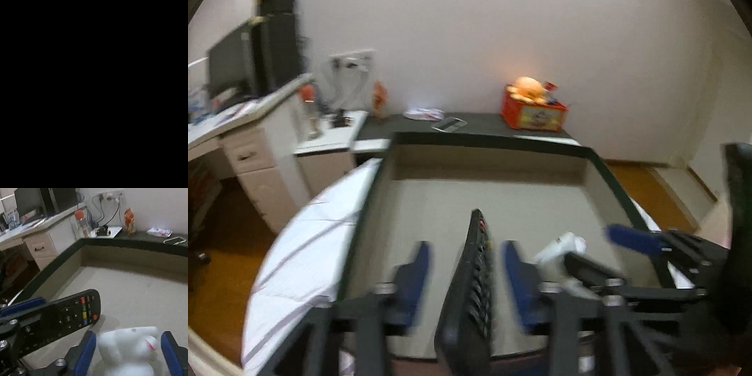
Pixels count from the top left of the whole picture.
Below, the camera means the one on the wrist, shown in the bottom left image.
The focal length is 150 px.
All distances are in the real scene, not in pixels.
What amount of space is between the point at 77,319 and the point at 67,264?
0.151 m

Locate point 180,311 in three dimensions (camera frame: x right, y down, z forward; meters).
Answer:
(0.111, 0.037, 0.159)

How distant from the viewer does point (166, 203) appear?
885 millimetres

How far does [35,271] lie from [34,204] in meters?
1.075

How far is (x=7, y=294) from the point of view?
6.111 feet

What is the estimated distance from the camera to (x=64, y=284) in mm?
276

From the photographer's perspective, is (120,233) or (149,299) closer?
(149,299)

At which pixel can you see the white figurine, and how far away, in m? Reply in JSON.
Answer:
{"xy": [129, 374], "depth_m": 0.087}

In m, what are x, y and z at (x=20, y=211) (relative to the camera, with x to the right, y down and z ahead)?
(-0.890, -0.821, 1.379)

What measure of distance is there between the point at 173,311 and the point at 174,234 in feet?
3.405

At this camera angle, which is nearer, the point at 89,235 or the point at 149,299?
the point at 149,299

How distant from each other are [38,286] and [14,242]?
1143mm

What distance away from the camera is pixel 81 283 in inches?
10.38

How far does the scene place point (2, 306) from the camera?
0.439ft

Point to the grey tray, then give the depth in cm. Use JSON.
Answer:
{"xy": [153, 299], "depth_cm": 18.9}

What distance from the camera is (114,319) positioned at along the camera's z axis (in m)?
0.184

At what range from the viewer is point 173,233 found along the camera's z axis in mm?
982

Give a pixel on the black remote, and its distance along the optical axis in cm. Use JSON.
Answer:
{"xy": [74, 312], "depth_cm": 14.3}

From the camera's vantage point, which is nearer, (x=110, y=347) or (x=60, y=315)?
(x=110, y=347)

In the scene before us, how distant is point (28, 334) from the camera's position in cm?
10.4
